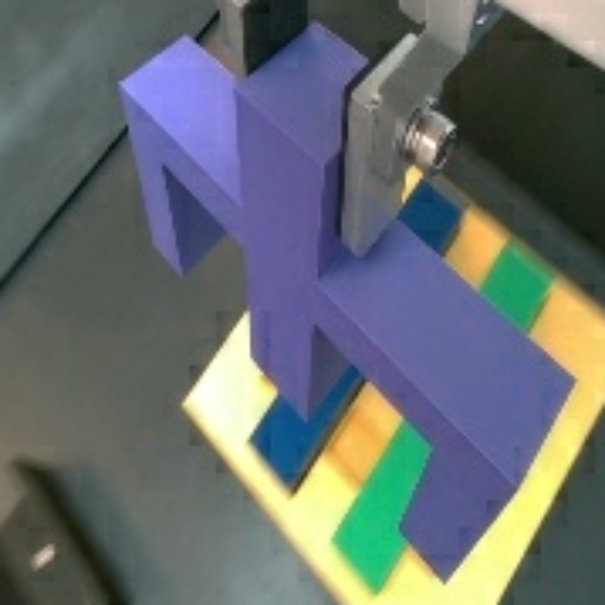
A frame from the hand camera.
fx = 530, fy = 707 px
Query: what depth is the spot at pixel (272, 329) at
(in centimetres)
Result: 18.1 cm.
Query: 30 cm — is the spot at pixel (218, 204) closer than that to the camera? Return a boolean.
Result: True
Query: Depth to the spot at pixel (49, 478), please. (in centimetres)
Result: Around 44.8 cm.
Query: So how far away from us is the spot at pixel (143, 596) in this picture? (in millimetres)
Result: Maybe 421 mm.
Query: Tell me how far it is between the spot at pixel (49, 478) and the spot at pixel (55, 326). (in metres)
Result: Just about 0.109 m.
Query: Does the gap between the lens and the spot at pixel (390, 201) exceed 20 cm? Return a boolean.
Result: False
